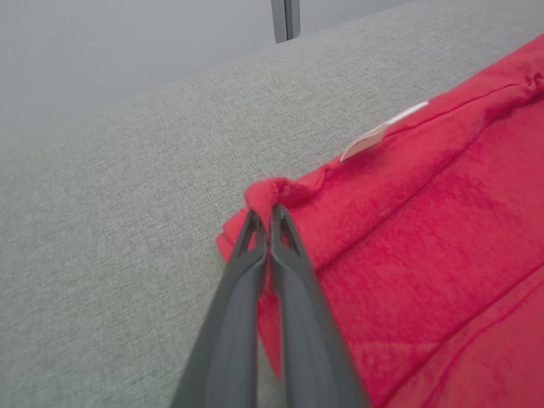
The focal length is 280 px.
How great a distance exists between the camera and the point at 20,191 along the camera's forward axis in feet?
0.694

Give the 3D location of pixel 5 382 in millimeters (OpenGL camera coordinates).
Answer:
(-125, -84, -125)

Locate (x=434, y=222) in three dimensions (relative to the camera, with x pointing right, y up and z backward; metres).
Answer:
(0.082, -0.009, -0.137)

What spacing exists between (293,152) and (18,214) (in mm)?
200

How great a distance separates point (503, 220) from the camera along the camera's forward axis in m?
0.133

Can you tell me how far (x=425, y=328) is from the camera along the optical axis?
0.365ft

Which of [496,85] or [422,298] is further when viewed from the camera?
[496,85]

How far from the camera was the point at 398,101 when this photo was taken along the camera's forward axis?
0.198 metres

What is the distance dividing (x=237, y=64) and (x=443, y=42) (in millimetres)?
201

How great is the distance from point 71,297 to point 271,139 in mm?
150

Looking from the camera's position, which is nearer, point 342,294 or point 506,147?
point 342,294

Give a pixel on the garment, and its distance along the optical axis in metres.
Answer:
(479, 226), 0.133 metres

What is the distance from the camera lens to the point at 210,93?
0.256 metres

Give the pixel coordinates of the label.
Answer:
(366, 141)

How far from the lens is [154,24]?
48.3 cm

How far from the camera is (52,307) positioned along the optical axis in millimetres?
143

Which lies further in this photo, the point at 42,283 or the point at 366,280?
the point at 42,283

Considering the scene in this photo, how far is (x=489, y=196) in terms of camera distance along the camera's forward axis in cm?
14.1

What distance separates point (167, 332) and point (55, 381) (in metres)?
0.054
